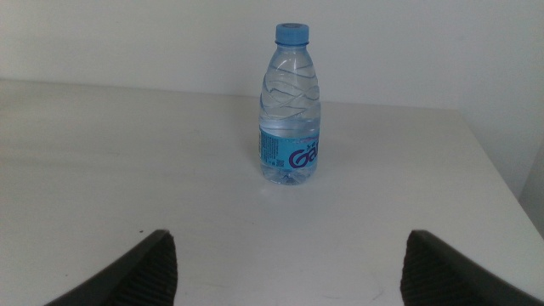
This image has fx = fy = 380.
finger-to-bottle gap: 27.2 centimeters.
